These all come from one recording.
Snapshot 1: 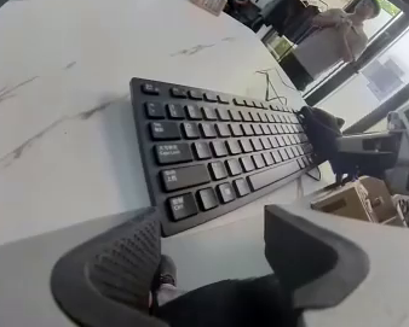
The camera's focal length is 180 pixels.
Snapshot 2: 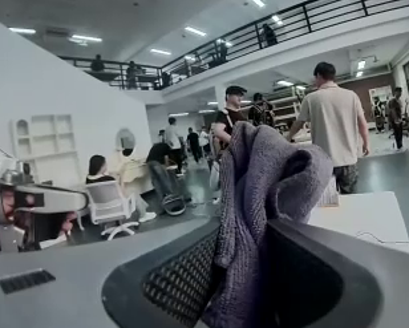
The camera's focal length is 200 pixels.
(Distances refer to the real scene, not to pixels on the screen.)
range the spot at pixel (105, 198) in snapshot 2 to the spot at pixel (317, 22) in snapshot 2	497.9 cm.
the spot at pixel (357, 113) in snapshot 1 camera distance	201.6 cm.
